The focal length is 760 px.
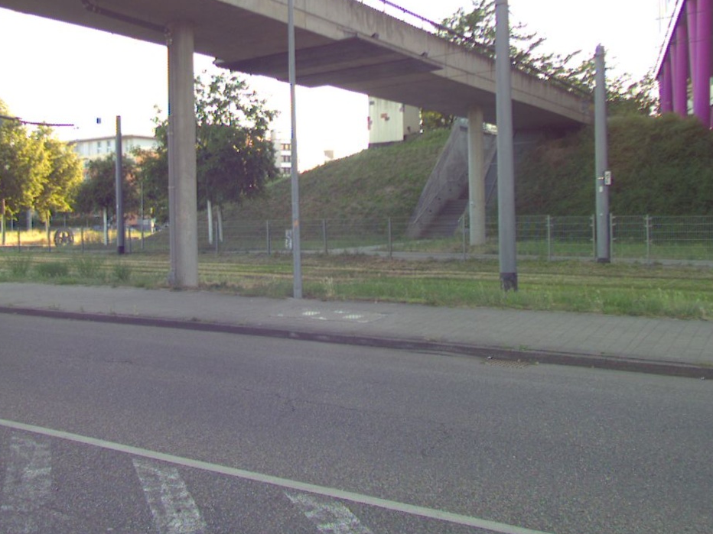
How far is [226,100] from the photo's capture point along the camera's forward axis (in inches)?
1322

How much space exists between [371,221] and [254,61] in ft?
64.5

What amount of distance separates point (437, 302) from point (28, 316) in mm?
7115

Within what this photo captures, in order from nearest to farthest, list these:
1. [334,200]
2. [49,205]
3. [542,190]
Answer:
[542,190]
[334,200]
[49,205]

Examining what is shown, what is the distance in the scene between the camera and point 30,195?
51613 millimetres

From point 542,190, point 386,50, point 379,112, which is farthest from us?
point 379,112

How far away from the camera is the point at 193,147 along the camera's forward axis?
1686 cm

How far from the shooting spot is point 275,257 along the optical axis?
28.9 metres

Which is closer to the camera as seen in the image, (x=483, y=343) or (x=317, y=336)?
(x=483, y=343)

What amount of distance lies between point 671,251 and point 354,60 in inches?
530

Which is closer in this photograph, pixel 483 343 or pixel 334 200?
pixel 483 343

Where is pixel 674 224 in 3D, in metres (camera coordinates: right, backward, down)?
(12.22, -33.24, -1.74)

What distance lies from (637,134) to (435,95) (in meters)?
13.4

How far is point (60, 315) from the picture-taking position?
12650 mm

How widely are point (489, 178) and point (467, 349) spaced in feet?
103

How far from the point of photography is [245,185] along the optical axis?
33195mm

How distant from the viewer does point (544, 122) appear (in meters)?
39.5

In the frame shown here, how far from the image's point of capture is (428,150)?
1749 inches

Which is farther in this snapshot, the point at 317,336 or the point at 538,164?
the point at 538,164

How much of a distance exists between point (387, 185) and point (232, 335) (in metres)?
32.6

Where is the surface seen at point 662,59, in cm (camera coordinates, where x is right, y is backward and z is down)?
(2019, -5591, -1376)

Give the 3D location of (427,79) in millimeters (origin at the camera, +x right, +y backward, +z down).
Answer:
(2250, -25618, -5970)

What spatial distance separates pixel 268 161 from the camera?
33340 mm
